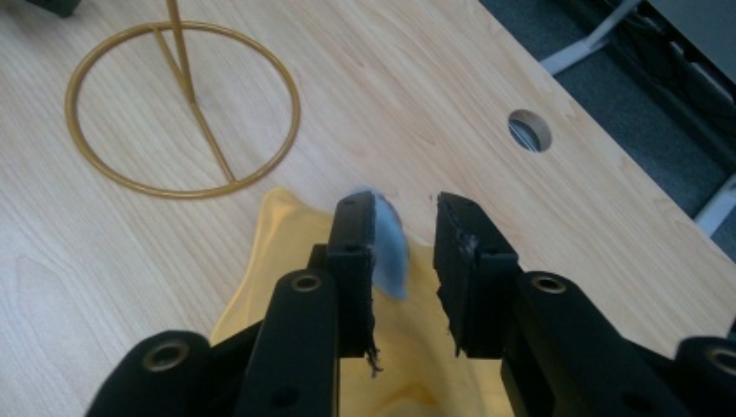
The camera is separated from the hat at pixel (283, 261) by 9.9 in.
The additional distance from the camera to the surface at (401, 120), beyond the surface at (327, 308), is 10.6 in.
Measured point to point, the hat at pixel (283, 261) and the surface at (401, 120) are 6.5 in apart.
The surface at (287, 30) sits 13.2 in from the camera.
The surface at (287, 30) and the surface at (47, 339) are 11.2 in apart.
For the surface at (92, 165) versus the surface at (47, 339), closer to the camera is the surface at (47, 339).
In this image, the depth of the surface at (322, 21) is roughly 13.8 in.
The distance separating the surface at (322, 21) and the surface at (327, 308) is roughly 13.6 in.
